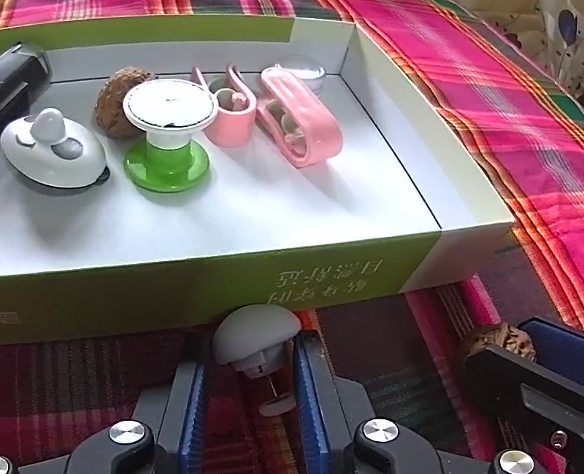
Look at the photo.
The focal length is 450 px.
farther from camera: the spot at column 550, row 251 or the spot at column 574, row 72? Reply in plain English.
the spot at column 574, row 72
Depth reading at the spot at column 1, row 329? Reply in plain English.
About 0.104 meters from the camera.
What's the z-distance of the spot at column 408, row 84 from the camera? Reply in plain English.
Depth: 0.194 meters.
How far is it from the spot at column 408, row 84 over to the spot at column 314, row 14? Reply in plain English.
Straight line: 0.153 meters.
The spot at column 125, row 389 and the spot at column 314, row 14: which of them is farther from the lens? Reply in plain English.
The spot at column 314, row 14 sits farther back.
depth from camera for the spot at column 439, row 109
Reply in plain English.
0.254 meters.
